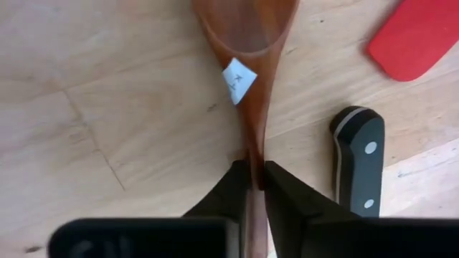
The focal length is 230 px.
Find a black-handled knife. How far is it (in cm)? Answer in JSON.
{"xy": [357, 173], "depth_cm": 9.7}
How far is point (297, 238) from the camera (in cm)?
6.2
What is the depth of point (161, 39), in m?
0.062
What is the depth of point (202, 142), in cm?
7.7
